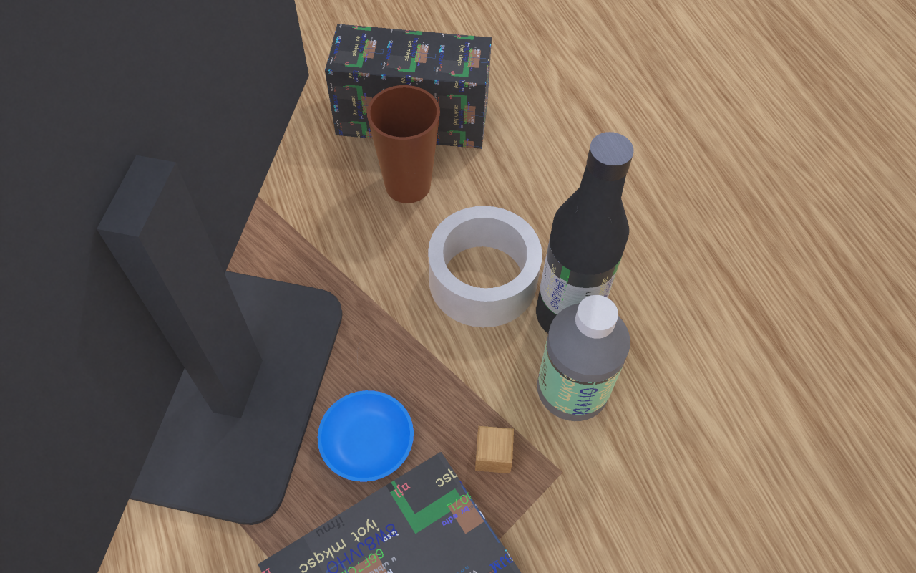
From the viewpoint of this photo, the block at (494, 449) is 658 mm away.
The bottle at (587, 231) and the surface at (545, 230) differ in depth, and the closer of them is the bottle at (587, 231).
A string stretched from the bottle at (587, 231) to the monitor at (144, 271) would measure 311 mm.
